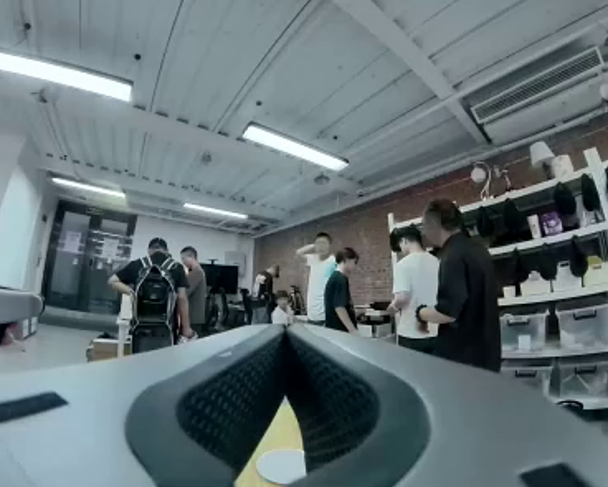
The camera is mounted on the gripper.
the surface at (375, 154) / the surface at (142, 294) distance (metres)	3.10
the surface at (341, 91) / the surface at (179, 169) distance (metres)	2.81
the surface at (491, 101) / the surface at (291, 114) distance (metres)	1.95
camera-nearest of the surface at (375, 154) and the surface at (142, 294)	surface at (142, 294)
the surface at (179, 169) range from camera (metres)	3.57
